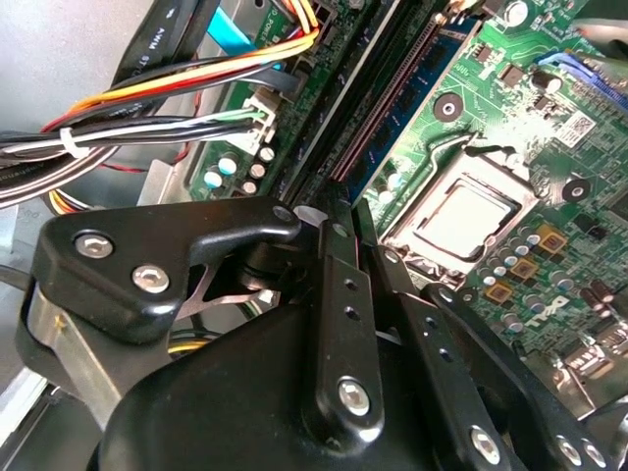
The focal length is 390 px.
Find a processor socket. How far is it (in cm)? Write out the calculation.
Position in the image: (478, 200)
Edge pixels: (420, 257), (508, 168)
Span in pixels = sqrt((508 - 420)**2 + (257 - 168)**2) = 125 px
True span ~ 5.7 cm
Depth = focal length * true span / span in pixels = 390 * 5.7 / 125 = 17.8 cm
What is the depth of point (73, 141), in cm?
11.2
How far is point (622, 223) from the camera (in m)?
0.184
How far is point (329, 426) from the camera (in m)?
0.063
